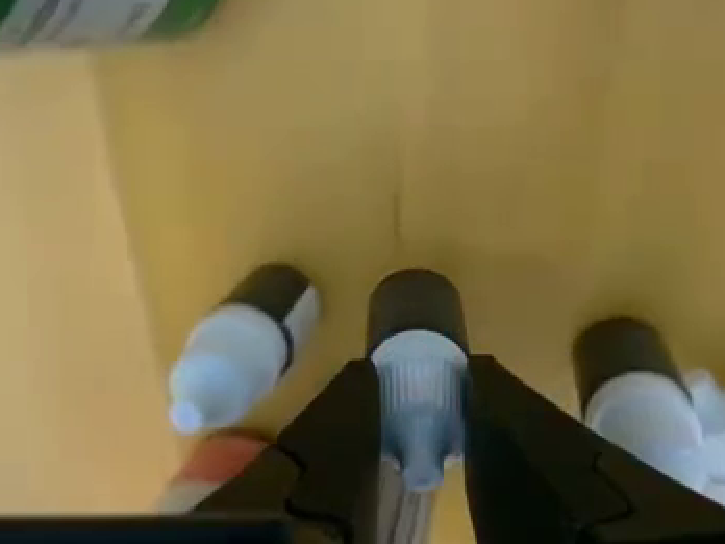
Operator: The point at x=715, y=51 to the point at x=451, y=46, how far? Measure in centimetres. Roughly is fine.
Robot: roughly 5 centimeters
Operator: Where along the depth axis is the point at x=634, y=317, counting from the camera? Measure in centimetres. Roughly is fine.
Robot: roughly 13 centimeters
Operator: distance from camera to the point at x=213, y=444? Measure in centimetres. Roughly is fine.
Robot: roughly 16 centimeters
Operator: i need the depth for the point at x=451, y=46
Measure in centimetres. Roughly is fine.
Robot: roughly 12 centimeters
